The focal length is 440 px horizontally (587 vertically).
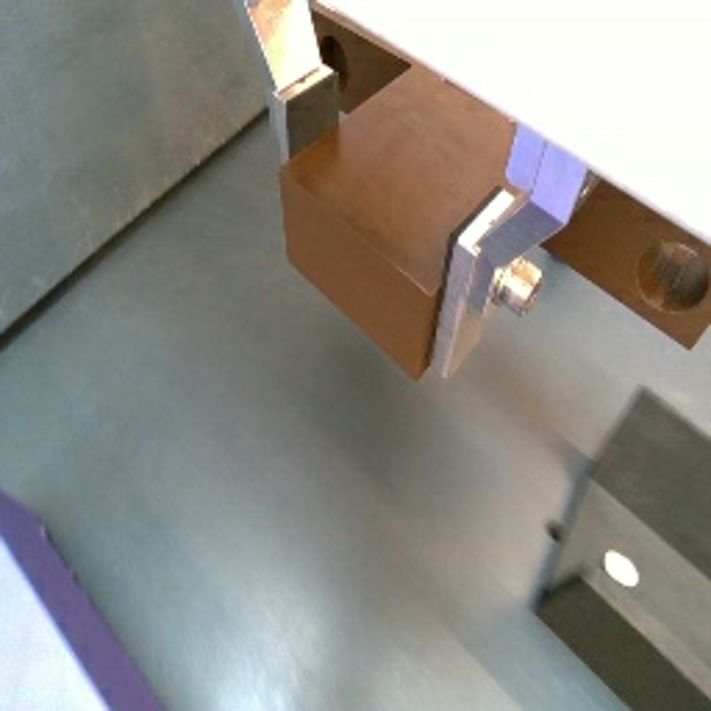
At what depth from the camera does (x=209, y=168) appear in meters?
0.299

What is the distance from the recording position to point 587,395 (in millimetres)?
236

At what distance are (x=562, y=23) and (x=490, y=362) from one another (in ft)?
0.633

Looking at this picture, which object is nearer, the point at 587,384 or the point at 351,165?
the point at 351,165

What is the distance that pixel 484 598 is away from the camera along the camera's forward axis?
193mm

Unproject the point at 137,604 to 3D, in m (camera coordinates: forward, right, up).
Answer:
(0.187, -0.091, -0.080)

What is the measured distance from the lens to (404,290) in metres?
0.125

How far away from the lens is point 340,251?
0.140 metres

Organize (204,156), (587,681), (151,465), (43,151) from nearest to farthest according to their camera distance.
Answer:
(587,681) < (151,465) < (43,151) < (204,156)

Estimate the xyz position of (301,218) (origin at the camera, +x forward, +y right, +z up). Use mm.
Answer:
(148, -16, 36)

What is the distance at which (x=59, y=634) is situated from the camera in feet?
0.437

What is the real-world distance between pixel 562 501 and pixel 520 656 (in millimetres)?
60

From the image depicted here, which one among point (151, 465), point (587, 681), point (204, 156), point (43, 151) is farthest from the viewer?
point (204, 156)

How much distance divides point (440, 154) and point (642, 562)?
0.165 m

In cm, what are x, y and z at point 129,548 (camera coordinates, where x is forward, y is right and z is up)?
(19.6, -9.9, -6.5)

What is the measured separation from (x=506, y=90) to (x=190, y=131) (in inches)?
10.38

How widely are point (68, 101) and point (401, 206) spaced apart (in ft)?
0.710

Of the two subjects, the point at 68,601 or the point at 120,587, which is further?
the point at 120,587

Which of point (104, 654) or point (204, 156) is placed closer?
point (104, 654)

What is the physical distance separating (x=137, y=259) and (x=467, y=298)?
0.726 ft

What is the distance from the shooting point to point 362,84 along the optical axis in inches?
8.18

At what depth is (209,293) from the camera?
256mm

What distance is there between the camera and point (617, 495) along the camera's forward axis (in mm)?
205
